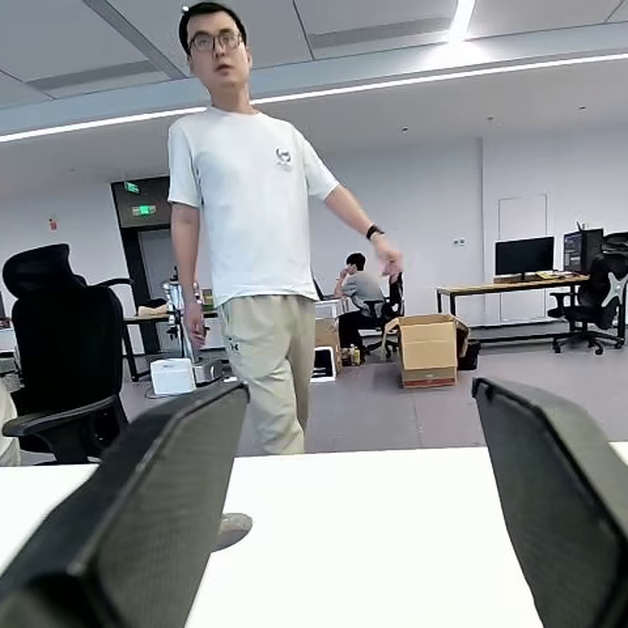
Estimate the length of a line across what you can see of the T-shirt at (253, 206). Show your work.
True size ≈ 48.6 cm
Edges: (253, 115), (253, 295)
Apparent size = 295 − 115 = 180 px
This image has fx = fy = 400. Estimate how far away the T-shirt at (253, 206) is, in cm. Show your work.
Depth = focal length × true size / apparent size = 400 × 48.6 / 180 = 108.0 cm
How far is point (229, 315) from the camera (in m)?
1.136
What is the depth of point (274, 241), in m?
1.119
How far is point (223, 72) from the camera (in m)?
1.026
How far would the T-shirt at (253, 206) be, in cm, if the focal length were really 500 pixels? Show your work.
Depth = focal length × true size / apparent size = 500 × 48.6 / 180 = 135.0 cm
